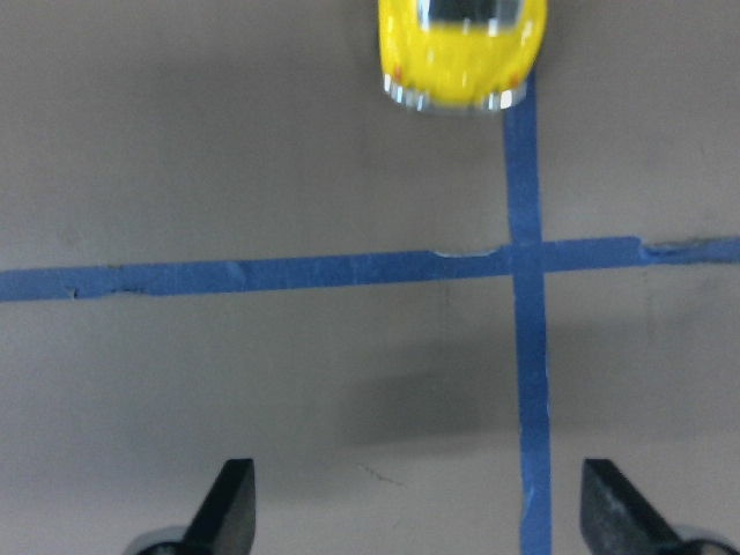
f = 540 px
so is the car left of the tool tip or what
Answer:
Nope
